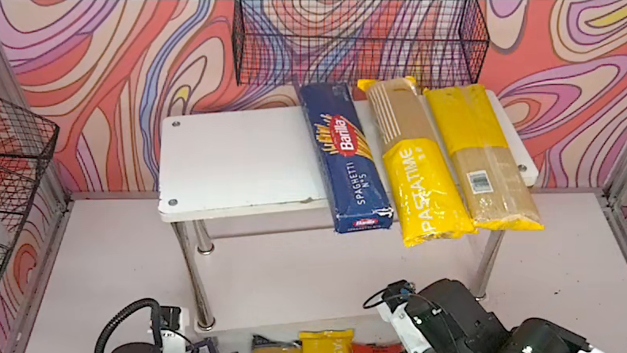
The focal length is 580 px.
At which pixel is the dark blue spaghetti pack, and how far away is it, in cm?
(358, 190), 69.9 cm
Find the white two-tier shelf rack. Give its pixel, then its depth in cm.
(246, 199), 74.1 cm
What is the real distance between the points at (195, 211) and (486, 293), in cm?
53.1
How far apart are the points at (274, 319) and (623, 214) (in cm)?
82.8
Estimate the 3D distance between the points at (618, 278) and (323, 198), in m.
0.688
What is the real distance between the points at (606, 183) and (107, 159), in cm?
107.7
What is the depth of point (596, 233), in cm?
118.2
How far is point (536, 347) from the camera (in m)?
0.543
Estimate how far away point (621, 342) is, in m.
1.018
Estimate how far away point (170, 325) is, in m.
0.737
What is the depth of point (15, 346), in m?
1.059
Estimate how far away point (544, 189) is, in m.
1.289
